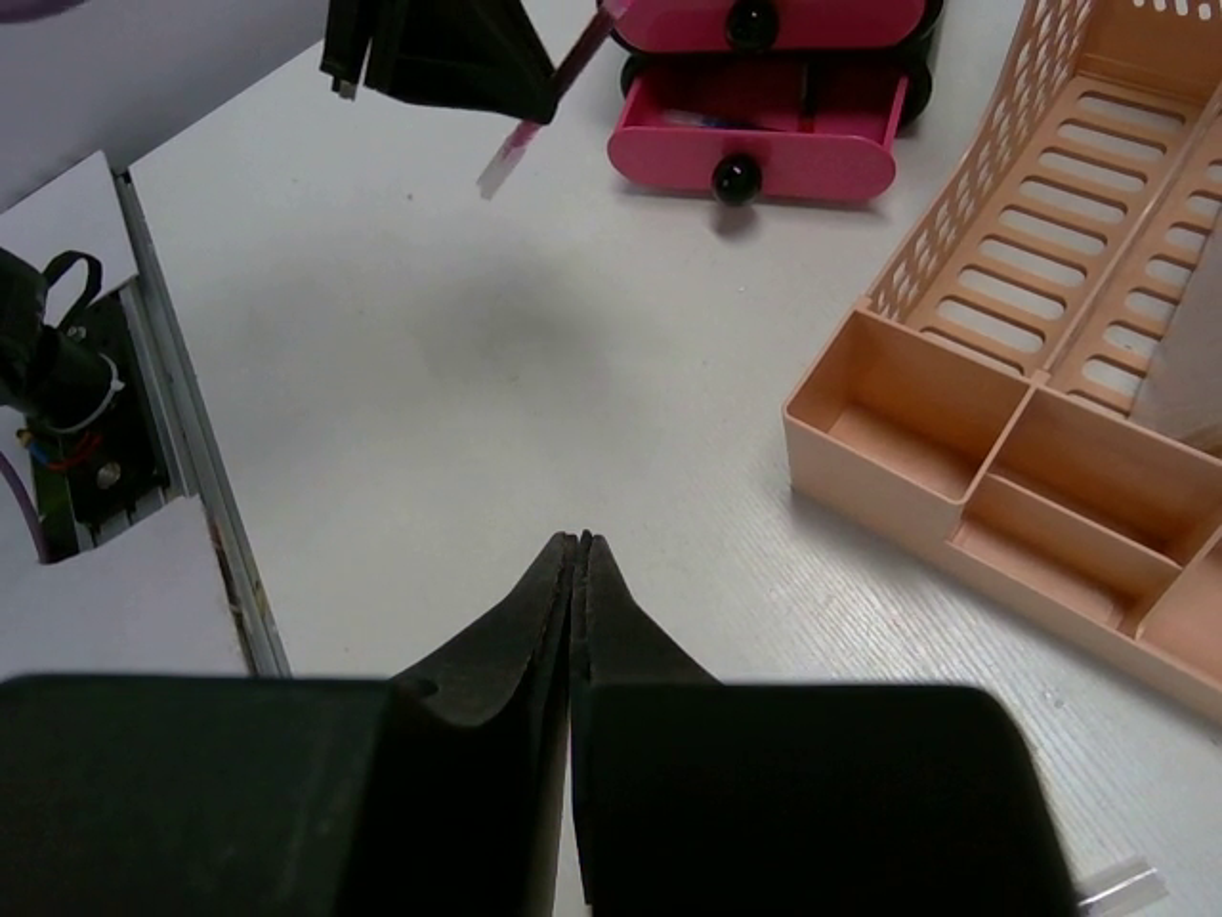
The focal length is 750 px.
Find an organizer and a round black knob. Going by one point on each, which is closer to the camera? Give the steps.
Organizer: at (957, 419), depth: about 35.8 cm
Round black knob: at (736, 176), depth: about 44.3 cm
Comparison: 35.8 < 44.3
Closer to the camera: organizer
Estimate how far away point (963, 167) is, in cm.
35.5
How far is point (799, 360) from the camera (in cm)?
43.3
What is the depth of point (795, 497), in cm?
40.1
